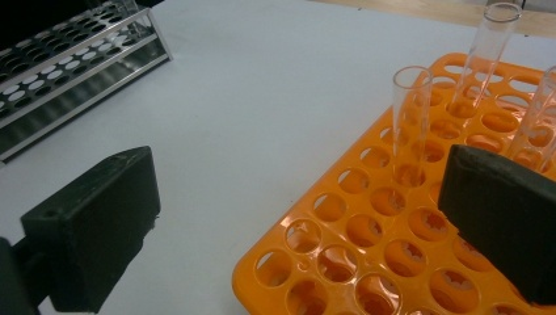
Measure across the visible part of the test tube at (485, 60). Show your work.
Physical span ≈ 1.5 cm
Edges: (468, 53), (496, 64)
Span in pixels = √((496 − 468)² + (64 − 53)²) = 30 px
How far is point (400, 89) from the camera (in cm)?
11.5
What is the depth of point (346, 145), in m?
0.250
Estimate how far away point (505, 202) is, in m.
0.066
